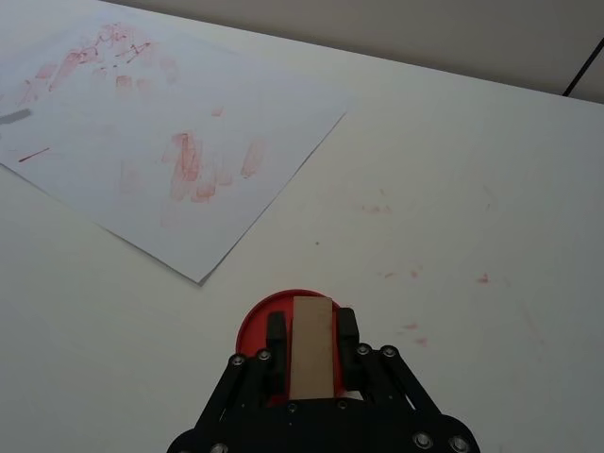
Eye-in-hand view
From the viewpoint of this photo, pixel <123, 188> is 263 mm away.
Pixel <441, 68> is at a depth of 358 mm.
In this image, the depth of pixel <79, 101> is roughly 303 mm.
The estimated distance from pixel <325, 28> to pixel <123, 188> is 242 mm.
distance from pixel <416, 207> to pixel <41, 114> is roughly 302 mm
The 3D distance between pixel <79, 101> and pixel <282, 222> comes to 205 mm.
